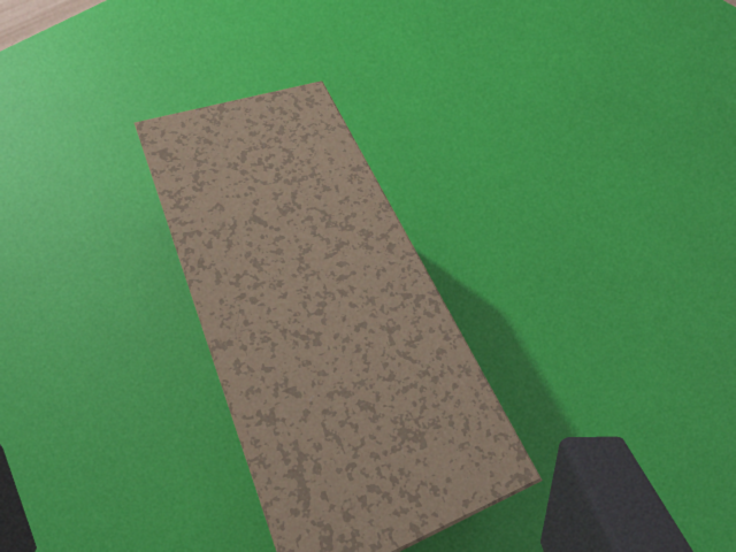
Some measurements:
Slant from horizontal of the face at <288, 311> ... 0°
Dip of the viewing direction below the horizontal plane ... 60°
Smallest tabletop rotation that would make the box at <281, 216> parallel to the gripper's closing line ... 67°
